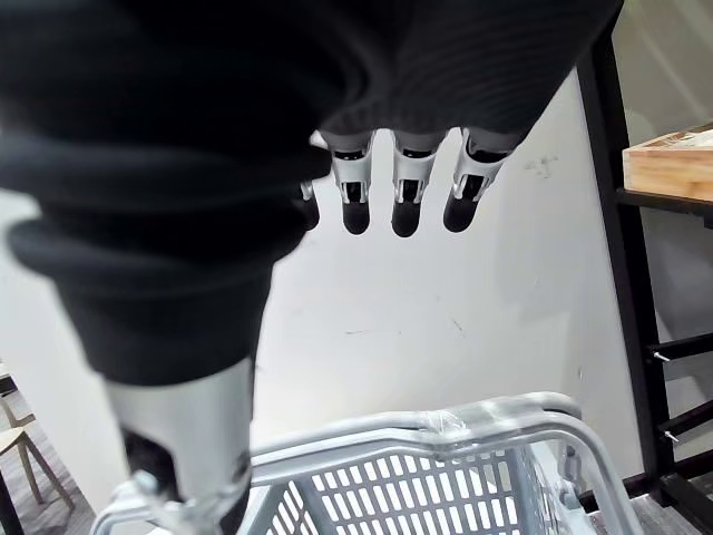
Straight-line distance, the spot at pixel (603,149) to the spot at pixel (492,113) in metres? No need to be exact.
=> About 0.60 m.
please estimate depth for the spot at pixel (603,149)
(in metres) No need to be exact.
=> It's 0.52 m away.
Work out whether the spot at pixel (188,416) or the spot at pixel (435,340) is the more distant one.
=> The spot at pixel (435,340) is deeper.
Camera-to-spot at pixel (556,18) range in metres? No need to be exact.
=> Approximately 0.05 m.
Measure the straight-line distance from the spot at pixel (435,340) to the spot at pixel (556,18). (in metres) No need to be exact.
=> Estimated: 0.59 m.
